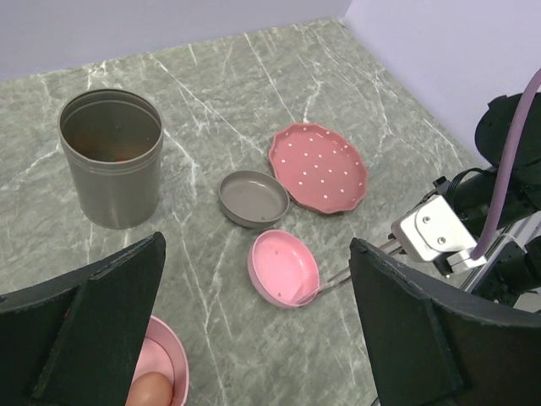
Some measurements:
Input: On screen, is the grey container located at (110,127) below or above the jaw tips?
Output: above
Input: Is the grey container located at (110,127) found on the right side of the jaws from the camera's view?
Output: no
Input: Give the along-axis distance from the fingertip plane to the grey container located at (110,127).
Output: 25.7 cm
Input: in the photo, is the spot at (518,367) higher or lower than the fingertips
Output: lower
